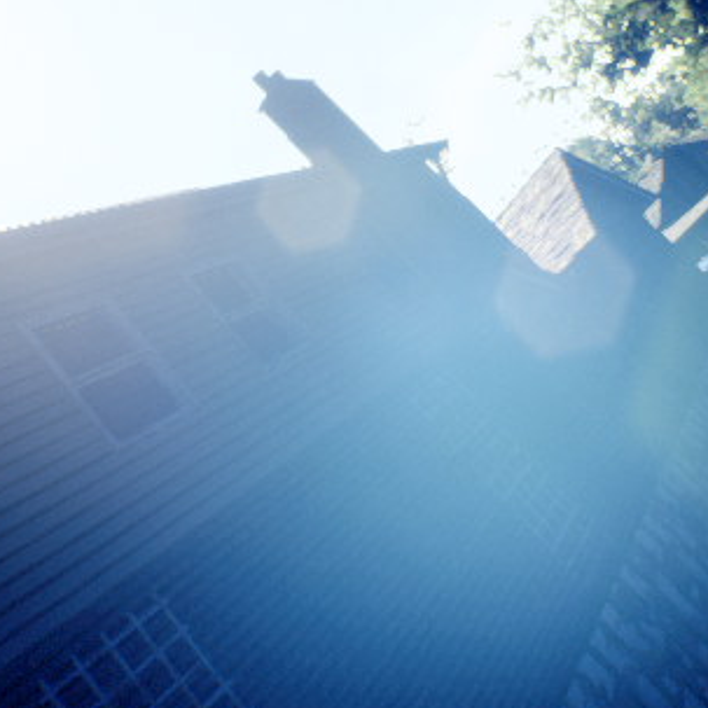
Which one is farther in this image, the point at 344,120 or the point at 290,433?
the point at 344,120

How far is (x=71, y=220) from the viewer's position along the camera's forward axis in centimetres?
796

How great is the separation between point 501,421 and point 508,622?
2.86 meters

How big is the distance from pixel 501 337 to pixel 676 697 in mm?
6274

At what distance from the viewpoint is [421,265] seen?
38.3 ft

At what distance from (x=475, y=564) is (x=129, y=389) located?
4.13 metres

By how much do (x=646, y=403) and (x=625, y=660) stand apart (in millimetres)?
7936

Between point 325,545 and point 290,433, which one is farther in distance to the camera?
point 290,433

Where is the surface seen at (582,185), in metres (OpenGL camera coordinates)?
(6.01, 4.43, -18.64)

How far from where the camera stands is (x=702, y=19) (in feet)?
57.8

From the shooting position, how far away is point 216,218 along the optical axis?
392 inches

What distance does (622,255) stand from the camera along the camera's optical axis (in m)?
16.8

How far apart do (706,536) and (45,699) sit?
4.71 m

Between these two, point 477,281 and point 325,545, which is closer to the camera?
point 325,545

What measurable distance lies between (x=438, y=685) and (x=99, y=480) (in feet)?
11.7

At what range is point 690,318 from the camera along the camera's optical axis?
16.4 metres

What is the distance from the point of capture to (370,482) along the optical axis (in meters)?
8.43

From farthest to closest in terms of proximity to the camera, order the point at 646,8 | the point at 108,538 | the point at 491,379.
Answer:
the point at 646,8
the point at 491,379
the point at 108,538

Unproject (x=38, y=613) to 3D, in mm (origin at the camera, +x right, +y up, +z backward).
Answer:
(-2247, -1808, -6010)

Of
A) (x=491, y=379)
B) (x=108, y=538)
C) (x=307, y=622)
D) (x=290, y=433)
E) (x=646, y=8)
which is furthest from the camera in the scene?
(x=646, y=8)

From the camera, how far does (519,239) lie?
58.4 feet

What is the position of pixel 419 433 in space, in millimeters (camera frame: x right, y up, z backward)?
(834, -903, -9334)

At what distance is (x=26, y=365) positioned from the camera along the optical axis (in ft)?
23.6
